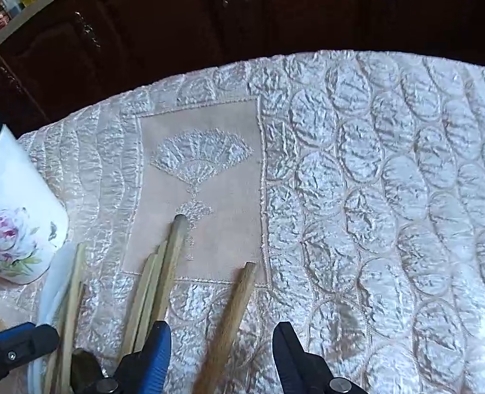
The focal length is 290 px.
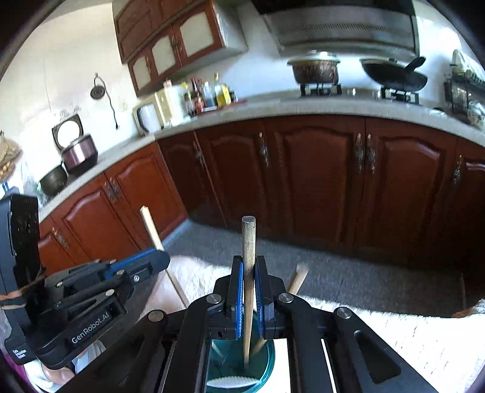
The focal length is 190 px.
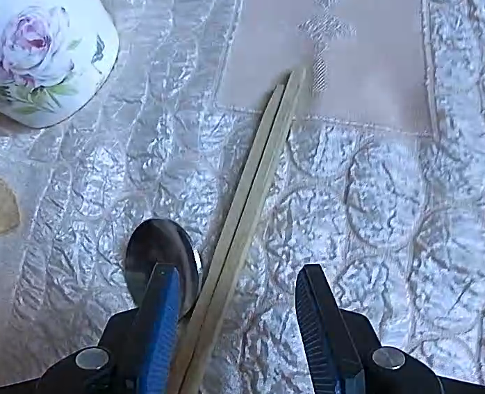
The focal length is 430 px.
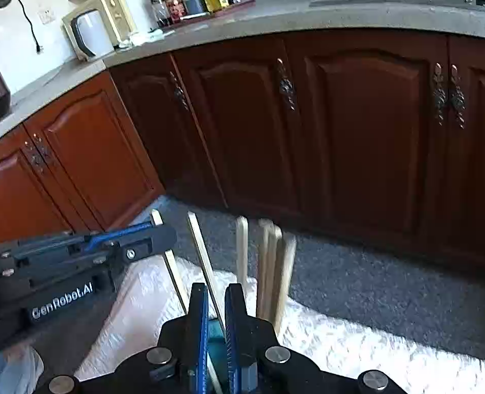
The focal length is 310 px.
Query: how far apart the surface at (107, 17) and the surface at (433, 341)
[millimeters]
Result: Just about 1748 millimeters.
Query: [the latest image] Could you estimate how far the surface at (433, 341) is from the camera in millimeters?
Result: Somewhere near 739 millimeters.
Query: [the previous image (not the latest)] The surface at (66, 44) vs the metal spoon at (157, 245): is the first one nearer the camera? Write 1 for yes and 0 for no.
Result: 0
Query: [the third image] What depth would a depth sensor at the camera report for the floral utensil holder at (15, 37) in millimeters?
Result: Somewhere near 178 millimeters.
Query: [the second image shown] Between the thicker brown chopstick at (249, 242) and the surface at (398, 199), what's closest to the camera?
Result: The thicker brown chopstick at (249, 242) sits closer.
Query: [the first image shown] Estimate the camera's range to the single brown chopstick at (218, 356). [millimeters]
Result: 133 millimeters or so.
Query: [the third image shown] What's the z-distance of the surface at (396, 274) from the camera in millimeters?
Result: Close to 142 millimeters.
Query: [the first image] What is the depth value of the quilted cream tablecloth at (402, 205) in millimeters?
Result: Close to 162 millimeters.
